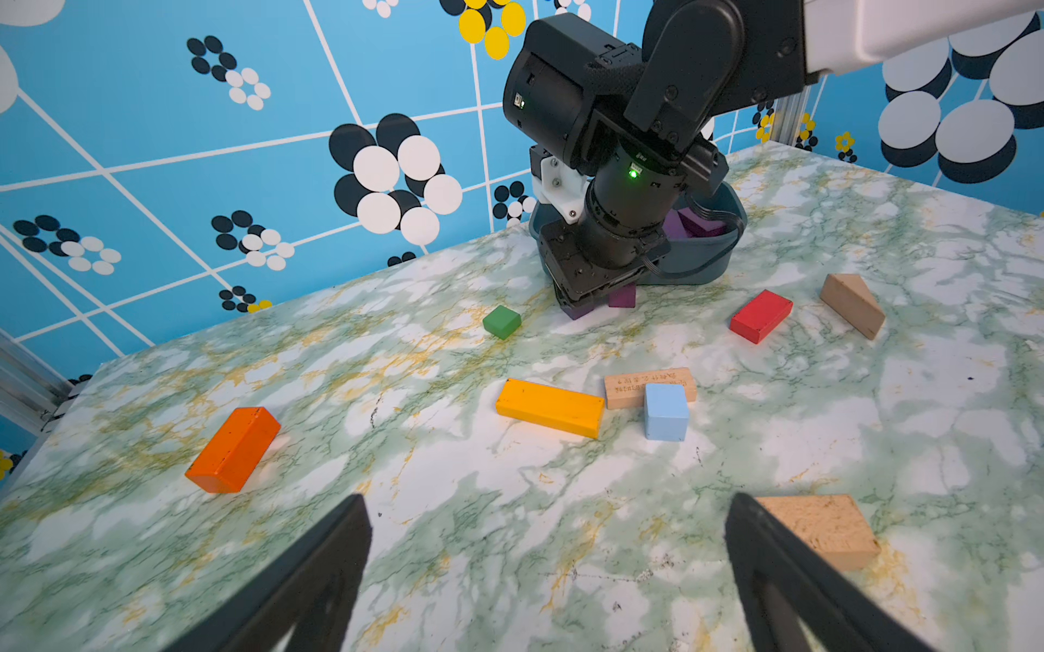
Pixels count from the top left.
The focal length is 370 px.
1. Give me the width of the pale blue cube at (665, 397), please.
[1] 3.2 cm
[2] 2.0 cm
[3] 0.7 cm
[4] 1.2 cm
1
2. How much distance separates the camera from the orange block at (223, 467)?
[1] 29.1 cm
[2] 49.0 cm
1
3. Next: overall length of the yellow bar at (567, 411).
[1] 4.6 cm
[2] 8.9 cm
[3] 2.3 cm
2
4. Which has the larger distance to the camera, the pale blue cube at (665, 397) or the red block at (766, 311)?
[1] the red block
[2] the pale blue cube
1
